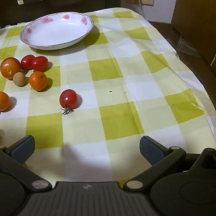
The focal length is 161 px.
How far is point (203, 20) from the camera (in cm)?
54.9
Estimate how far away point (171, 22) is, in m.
0.855
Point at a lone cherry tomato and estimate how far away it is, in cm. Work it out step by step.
Location: (68, 98)
Edges: (65, 89), (71, 111)
Size in pixels = √((71 − 65)² + (111 − 89)²) = 23 px
Actual size ≈ 3.4 cm
Distance = focal length × actual size ÷ size in pixels = 161 × 3.4 ÷ 23 = 23.8 cm
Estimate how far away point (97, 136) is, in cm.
21.4
